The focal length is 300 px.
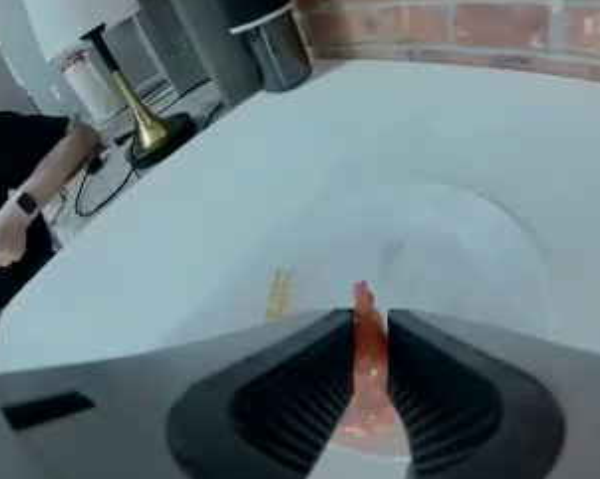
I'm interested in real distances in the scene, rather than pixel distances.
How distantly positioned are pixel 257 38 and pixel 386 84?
0.585ft

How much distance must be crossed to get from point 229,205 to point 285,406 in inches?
8.14

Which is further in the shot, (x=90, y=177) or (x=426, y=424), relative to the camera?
(x=90, y=177)

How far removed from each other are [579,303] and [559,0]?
255 mm

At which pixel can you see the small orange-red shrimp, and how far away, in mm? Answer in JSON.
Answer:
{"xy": [368, 356], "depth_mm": 115}

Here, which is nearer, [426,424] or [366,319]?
[426,424]

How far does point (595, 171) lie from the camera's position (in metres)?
0.134

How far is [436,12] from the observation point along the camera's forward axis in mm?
240

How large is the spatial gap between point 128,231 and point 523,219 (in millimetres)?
350

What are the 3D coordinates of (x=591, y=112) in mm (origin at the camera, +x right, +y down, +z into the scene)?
(234, -92, 157)

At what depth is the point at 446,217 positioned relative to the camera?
0.161 m

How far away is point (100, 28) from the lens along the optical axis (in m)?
0.322

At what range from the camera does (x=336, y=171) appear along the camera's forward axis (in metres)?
0.239

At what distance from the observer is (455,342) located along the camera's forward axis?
81 mm

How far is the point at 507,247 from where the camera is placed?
0.437 feet

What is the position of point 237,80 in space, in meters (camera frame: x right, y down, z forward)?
(-0.115, -0.260, 0.465)

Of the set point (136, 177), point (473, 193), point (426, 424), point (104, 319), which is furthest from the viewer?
point (136, 177)

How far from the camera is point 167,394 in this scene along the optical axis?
0.216 feet
